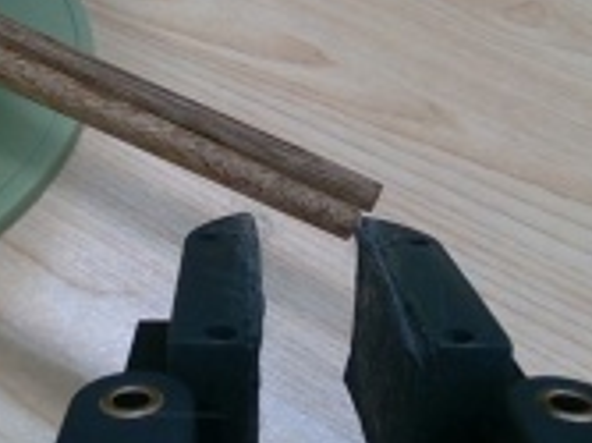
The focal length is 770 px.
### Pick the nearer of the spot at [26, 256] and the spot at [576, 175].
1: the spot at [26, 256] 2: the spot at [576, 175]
1

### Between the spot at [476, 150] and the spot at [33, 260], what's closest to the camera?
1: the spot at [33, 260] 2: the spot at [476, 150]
1

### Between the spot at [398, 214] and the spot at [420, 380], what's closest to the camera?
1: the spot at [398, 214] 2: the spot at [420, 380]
2

